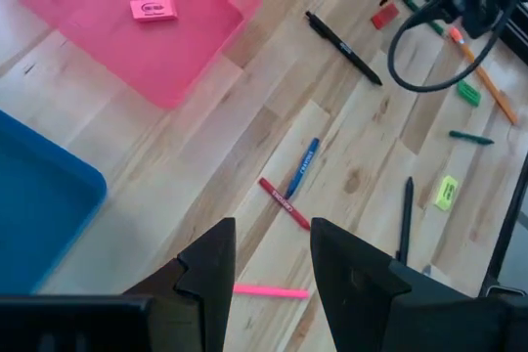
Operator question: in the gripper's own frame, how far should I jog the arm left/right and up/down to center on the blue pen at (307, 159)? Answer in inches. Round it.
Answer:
2 in to the right, then 2 in down
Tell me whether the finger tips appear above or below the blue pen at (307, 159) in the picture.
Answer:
below
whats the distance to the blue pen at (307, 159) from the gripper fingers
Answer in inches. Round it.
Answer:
about 11 in
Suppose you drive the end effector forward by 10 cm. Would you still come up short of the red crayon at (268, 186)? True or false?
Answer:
true
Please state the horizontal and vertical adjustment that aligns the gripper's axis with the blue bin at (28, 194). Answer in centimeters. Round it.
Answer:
22 cm to the left, then 6 cm down
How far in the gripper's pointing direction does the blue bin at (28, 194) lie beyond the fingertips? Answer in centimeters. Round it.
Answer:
about 18 cm
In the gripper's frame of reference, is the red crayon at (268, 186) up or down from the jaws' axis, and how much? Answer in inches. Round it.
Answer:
3 in down
